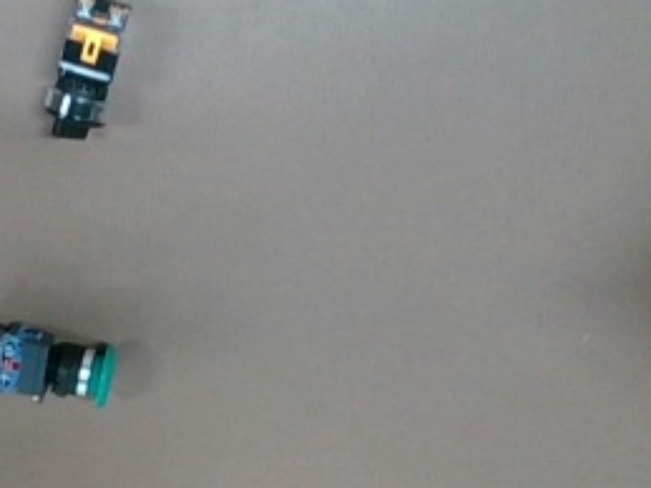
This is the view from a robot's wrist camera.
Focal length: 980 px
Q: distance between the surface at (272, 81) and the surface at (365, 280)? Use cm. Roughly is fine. 13
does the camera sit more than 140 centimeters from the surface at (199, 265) No
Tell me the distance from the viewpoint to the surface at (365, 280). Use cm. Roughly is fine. 59
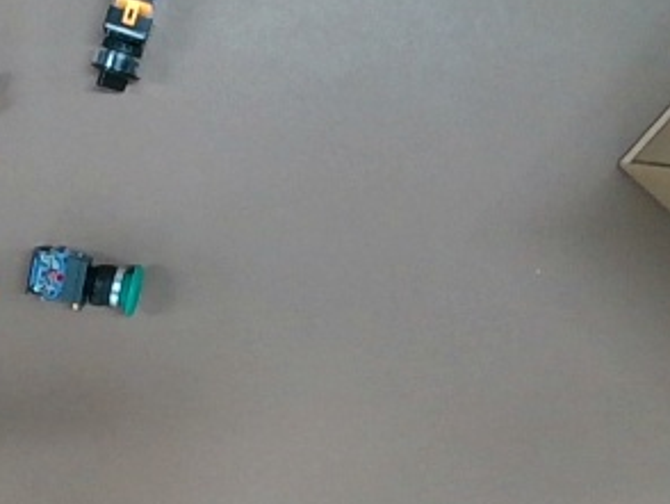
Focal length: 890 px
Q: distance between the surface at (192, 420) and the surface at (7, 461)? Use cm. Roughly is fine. 15
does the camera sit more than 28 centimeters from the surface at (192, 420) Yes
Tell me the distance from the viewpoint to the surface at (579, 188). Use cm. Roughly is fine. 67
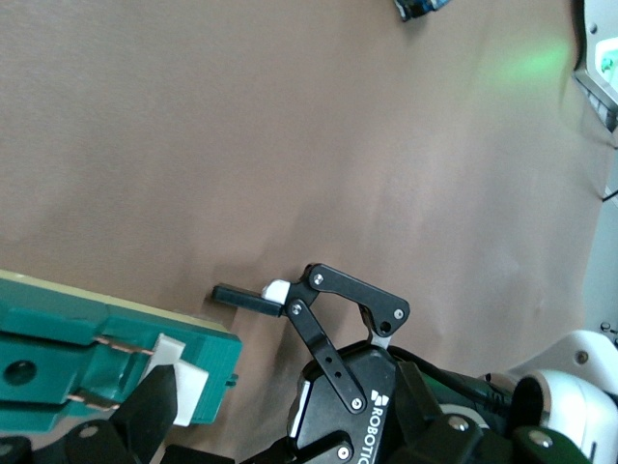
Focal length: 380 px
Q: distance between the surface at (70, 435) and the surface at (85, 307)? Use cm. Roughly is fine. 6
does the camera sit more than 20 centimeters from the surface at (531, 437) No
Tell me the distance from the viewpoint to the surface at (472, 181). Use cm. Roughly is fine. 35
